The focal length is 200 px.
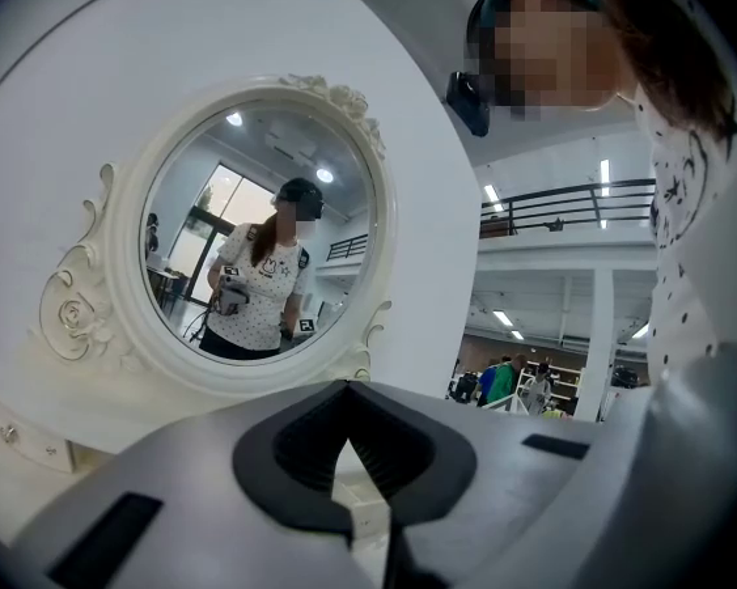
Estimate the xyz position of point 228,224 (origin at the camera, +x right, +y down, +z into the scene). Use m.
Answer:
(-0.246, -0.124, 0.287)

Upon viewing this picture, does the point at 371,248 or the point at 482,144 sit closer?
the point at 371,248

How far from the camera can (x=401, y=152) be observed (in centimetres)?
51.3

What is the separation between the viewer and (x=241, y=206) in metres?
0.298

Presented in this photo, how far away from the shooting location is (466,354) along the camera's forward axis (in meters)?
5.799

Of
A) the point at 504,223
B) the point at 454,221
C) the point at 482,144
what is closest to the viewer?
the point at 454,221

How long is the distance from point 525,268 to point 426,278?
2.832 m

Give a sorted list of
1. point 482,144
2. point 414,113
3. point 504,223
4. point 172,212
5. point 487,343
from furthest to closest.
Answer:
point 487,343 → point 482,144 → point 504,223 → point 414,113 → point 172,212

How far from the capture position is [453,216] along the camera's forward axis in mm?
759

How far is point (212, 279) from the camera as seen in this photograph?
0.907ft

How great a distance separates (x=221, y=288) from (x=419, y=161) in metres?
0.679

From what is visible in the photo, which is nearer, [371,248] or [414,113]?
[371,248]

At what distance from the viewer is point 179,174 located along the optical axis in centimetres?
21.3

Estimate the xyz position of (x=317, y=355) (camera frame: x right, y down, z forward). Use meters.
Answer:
(-0.097, 0.119, 0.365)

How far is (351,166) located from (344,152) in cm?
3.9

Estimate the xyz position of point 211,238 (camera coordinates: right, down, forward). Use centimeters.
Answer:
(-26.6, -9.4, 26.9)

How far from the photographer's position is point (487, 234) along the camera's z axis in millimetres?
3235

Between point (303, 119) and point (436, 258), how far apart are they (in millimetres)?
567

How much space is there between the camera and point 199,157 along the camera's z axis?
0.753ft

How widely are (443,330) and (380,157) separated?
2.042ft

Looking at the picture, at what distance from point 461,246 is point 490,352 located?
20.661ft

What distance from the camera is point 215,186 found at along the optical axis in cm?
25.9

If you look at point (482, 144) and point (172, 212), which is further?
point (482, 144)
